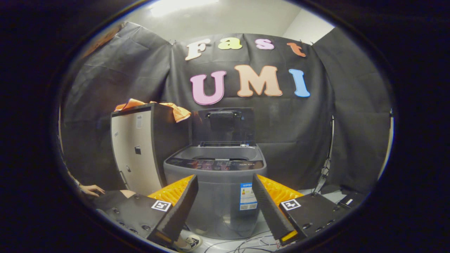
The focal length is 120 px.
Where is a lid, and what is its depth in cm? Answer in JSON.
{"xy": [222, 125], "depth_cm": 60.6}
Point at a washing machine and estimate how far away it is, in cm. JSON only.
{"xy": [230, 202], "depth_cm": 32.8}
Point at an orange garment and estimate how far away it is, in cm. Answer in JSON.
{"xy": [181, 113], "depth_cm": 51.9}
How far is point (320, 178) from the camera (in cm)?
78.6
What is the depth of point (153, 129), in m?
0.35
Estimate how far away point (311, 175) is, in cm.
77.7
